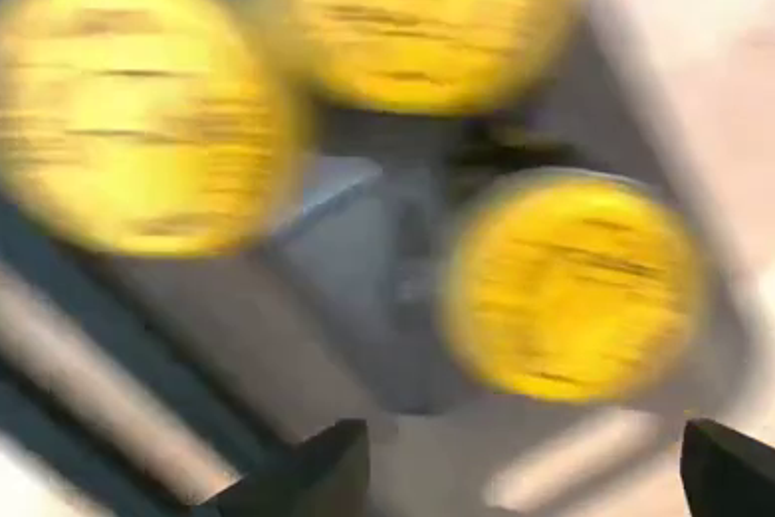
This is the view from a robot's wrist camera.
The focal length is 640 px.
> Relative to my gripper, is the dark grey tray @ (363, 298) on the left or the right?
left
> How far forward of the tool tip is the dark grey tray @ (363, 298), along the tool axis, in centimetres? Digits only.
14.3
